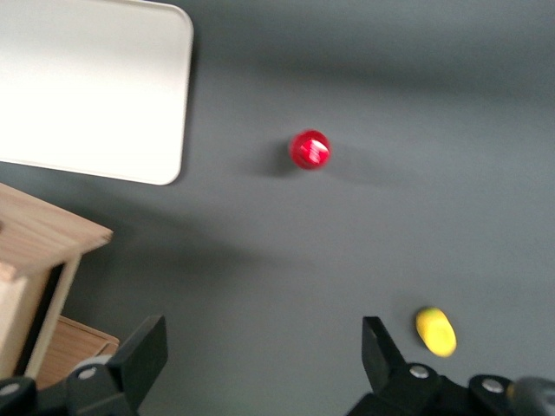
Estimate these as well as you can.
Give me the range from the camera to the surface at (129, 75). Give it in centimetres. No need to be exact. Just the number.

52

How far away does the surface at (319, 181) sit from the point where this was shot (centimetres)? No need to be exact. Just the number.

55

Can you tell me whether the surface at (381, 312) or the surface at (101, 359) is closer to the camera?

surface at (101, 359)

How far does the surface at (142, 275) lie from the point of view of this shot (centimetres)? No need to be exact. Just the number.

58

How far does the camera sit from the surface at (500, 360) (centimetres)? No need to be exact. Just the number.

61

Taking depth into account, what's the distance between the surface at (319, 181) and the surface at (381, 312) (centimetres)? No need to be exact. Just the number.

26

